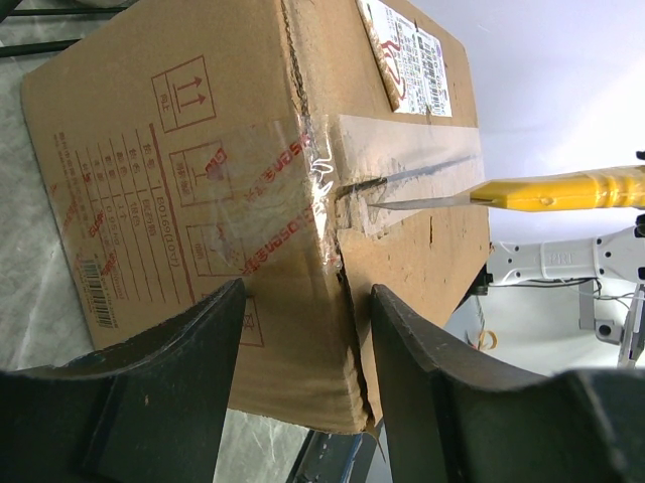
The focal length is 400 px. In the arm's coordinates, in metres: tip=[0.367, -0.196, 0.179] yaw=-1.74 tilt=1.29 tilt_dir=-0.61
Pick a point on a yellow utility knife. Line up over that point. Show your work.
Yellow utility knife: at (612, 186)
Where the gripper would land: (305, 290)
Gap right in the image ≈ -0.002 m
Gap up in the image ≈ 0.023 m
Image right, in the arm's axes = (cos(yaw), sin(yaw)) = (cos(-1.74), sin(-1.74)) = (-0.168, -0.986)
Image up, in the arm's axes = (-sin(yaw), cos(yaw)) = (0.986, -0.168)
Move = gap right * image right + gap up * image up = -0.002 * (-0.168, -0.986) + 0.023 * (0.986, -0.168) = (0.023, -0.002) m
Target = tip + move = (0.367, -0.196) + (0.023, -0.002) = (0.390, -0.198) m
Distance to move = sqrt(0.023^2 + (-0.002)^2) = 0.023 m
Lined up before moving (within 0.02 m)? 0.023 >= 0.02, so no
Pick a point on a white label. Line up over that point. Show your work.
White label: at (413, 54)
Where the gripper would land: (305, 290)
Gap right in the image ≈ 0.075 m
Gap up in the image ≈ 0.138 m
Image right, in the arm's axes = (cos(yaw), sin(yaw)) = (cos(-1.74), sin(-1.74)) = (-0.168, -0.986)
Image up, in the arm's axes = (-sin(yaw), cos(yaw)) = (0.986, -0.168)
Move = gap right * image right + gap up * image up = 0.075 * (-0.168, -0.986) + 0.138 * (0.986, -0.168) = (0.123, -0.097) m
Target = tip + move = (0.367, -0.196) + (0.123, -0.097) = (0.490, -0.293) m
Distance to move = sqrt(0.123^2 + (-0.097)^2) = 0.157 m
Lined up before moving (within 0.02 m)? 0.157 >= 0.02, so no
